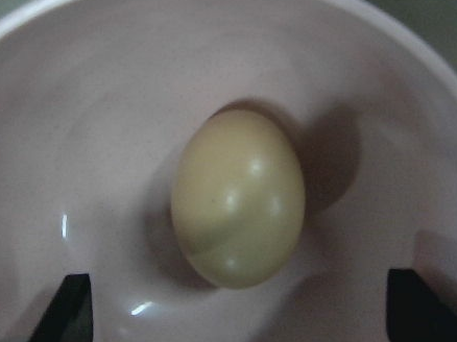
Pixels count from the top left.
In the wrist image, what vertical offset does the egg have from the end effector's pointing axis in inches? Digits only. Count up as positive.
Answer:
+1.4
